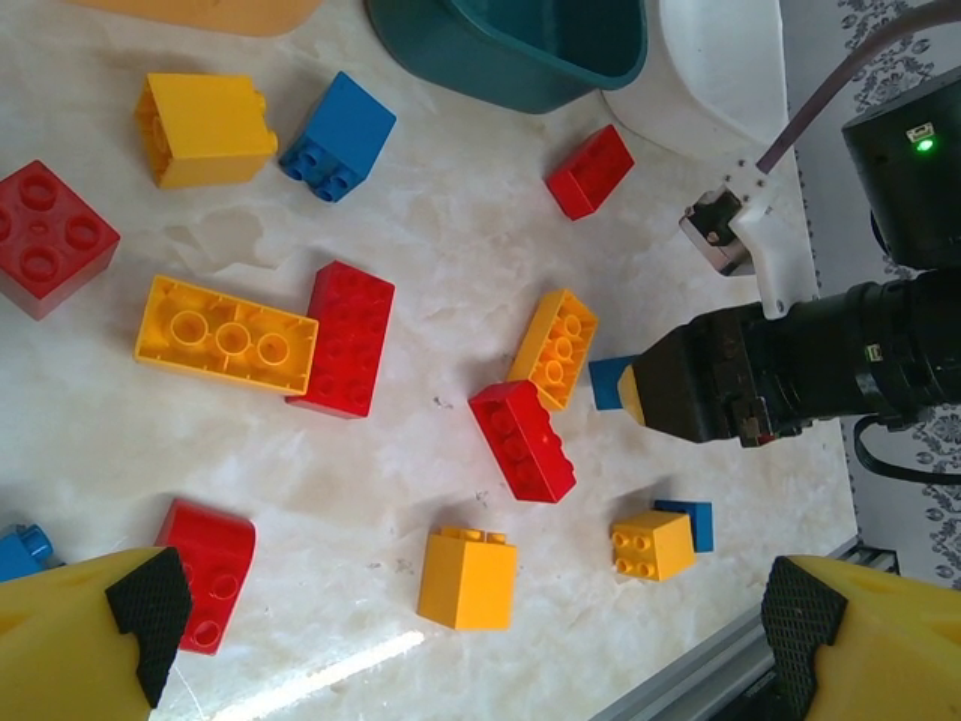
[request] After a vertical cut through the gripper's center, which piece, right or left, should I keep to get rid of the blue cube @ (332,156)?
Options: right | left
[reply] right
[request] To put a marker next to the blue cube @ (332,156) on the side nearest the orange lego @ (652,541), should it go on the left or right of the blue cube @ (332,156) in the photo?
Options: right | left
[reply] right
[request] Is a right pan the correct fix for the red lego @ (57,244) being off-centre?
Options: no | yes
[reply] no
[request] If I crop a thin strip at a time from the right side, which of the red lego @ (57,244) or the orange lego @ (652,541) stays in the picture longer?
Options: the red lego | the orange lego
[reply] the red lego
[request] With a dark bar growing down from the image's top, would the red lego @ (57,244) stay uncovered longer than the orange lego @ (652,541)?
Options: yes | no
[reply] no
